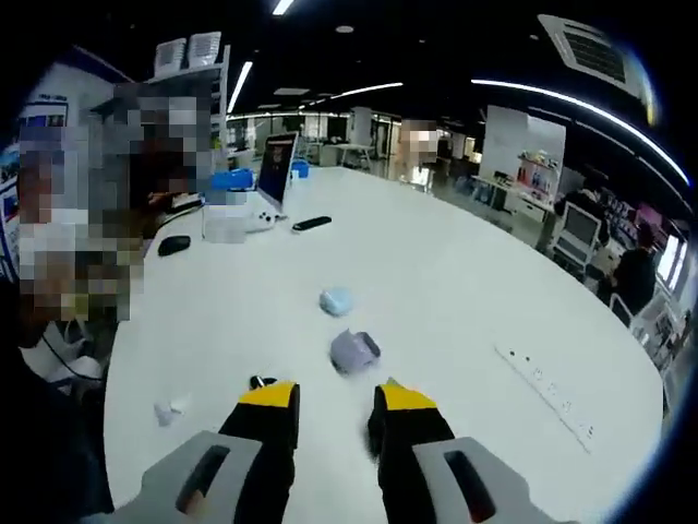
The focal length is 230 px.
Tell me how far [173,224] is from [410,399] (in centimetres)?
87.7

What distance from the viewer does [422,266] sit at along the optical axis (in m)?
0.467

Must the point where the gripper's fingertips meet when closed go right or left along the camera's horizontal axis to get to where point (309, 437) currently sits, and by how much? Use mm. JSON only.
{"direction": "left", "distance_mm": 43}

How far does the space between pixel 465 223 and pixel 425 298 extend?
1.676ft

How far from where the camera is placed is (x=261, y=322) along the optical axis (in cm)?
32.1

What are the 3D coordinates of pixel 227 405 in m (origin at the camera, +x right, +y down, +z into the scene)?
(-0.128, 0.146, 0.209)

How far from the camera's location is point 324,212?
71.3 cm

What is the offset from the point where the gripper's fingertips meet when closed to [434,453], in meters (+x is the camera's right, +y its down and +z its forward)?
(0.018, -0.001, -0.077)

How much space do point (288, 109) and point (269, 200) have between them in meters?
5.828

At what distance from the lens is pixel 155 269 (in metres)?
0.419

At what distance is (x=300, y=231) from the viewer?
0.581 m

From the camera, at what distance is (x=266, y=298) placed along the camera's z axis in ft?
1.196

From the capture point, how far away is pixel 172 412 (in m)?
0.183

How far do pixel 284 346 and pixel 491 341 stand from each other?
0.313 meters

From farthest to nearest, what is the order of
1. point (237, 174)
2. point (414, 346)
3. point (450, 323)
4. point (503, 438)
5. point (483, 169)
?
point (483, 169) → point (237, 174) → point (450, 323) → point (414, 346) → point (503, 438)

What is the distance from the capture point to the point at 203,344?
0.274 metres

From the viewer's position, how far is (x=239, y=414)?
0.069 metres

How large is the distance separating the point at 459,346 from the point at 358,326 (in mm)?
154

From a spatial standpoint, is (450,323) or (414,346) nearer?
(414,346)

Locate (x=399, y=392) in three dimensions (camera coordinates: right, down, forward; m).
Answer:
(0.028, 0.054, 0.095)

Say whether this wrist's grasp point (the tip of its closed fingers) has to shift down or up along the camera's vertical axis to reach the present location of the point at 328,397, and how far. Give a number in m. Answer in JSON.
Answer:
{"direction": "down", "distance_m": 0.080}

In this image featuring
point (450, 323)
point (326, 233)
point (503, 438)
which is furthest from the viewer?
point (326, 233)

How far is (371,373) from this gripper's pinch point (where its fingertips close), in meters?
0.149

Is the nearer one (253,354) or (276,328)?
(253,354)

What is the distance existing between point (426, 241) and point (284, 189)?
1.368ft

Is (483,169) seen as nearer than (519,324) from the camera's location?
No

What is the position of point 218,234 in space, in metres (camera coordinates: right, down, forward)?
(-0.338, -0.117, 0.570)
